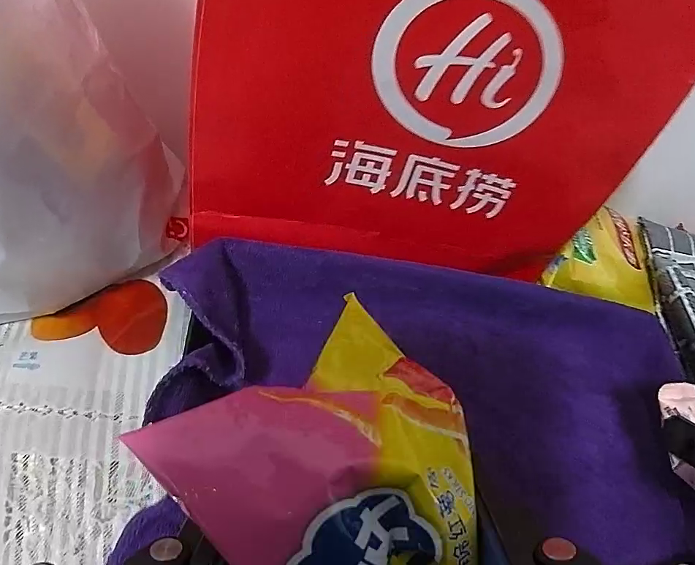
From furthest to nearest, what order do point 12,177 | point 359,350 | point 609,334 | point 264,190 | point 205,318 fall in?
1. point 609,334
2. point 264,190
3. point 205,318
4. point 12,177
5. point 359,350

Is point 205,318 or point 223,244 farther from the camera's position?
point 223,244

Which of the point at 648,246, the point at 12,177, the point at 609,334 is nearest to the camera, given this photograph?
the point at 12,177

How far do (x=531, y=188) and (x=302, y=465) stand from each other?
19.8 centimetres

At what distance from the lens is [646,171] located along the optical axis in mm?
368

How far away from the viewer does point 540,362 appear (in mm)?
273

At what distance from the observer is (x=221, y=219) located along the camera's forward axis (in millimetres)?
227

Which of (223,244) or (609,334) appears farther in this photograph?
(609,334)

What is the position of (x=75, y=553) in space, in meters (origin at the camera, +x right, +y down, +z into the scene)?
(-0.120, 0.110, 0.141)

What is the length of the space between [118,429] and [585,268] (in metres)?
0.315

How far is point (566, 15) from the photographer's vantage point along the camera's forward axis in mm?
148

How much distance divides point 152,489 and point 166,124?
0.736ft

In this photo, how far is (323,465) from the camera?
77mm

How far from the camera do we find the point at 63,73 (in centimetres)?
14.7

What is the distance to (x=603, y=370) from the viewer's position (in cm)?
28.3

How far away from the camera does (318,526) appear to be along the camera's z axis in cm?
7.4

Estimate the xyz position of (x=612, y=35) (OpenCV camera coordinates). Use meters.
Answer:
(0.113, -0.115, 0.152)

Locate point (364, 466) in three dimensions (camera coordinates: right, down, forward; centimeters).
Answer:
(0.3, 3.3, 7.7)

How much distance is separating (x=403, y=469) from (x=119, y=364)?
182mm

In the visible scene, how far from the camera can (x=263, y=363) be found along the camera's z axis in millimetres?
225

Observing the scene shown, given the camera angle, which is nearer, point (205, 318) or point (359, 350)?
point (359, 350)

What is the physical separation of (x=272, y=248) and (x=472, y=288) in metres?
0.119

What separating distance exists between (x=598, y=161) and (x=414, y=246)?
0.114 m
